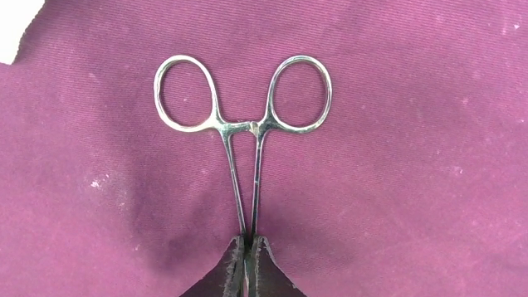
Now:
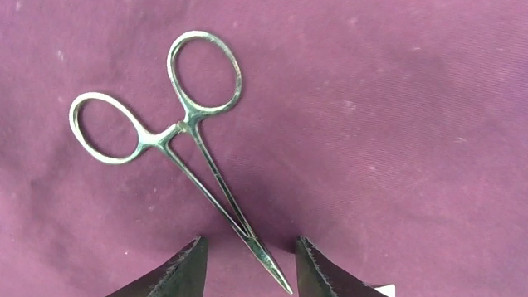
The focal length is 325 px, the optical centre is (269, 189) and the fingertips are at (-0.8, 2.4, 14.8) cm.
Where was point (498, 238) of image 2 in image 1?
out of view
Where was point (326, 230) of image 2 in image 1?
[426, 278]
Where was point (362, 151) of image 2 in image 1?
[465, 208]
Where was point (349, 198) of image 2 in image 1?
[450, 250]
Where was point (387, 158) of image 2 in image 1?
[489, 214]
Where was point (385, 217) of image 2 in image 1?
[483, 267]
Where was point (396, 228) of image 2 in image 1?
[492, 277]
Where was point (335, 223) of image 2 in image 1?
[435, 273]
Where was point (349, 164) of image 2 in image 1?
[453, 220]
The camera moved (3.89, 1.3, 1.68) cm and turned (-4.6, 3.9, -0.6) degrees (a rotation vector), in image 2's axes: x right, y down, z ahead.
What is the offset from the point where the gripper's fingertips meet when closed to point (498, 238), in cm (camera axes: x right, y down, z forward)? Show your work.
In image 1: out of view, so can't triangulate
Depth by eye ≈ 15.3 cm
Right of the camera ≈ 11.0 cm
Down from the camera ≈ 2.4 cm
From the fingertips = (right, down, depth) − fingertips = (11.0, 2.4, 15.3) − (-0.8, 2.4, 14.8) = (11.8, 0.0, 0.5) cm
Between the fingers? no
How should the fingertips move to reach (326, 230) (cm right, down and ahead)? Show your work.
In image 1: (426, 278)
Lens distortion: small
Corrected for the turn = (426, 278) rotated by (4.6, -3.9, 0.6) degrees = (396, 250)
Shift in x = 396 − 326 = 70 px
Pixels from centre = 396 − 269 = 127 px
Depth = (focal length × move right − pixels from centre × move ahead) / shift = (325 × 3.89 − 127 × 1.68) / 70 = (1264.25 − 213.36) / 70 = 1050.89 / 70 = 15.0 cm
Right of the camera = (x − centre x) × depth / focal length = (326 − 269) × 15.0 / 325 = 2.6 cm
Down from the camera = (y − centre y) × depth / focal length = (230 − 189) × 15.0 / 325 = 1.9 cm
From the fingertips = (right, down, depth) − fingertips = (2.6, 1.9, 15.0) − (-0.8, 2.4, 14.8) = (3.4, -0.5, 0.2) cm
Between the fingers? maybe
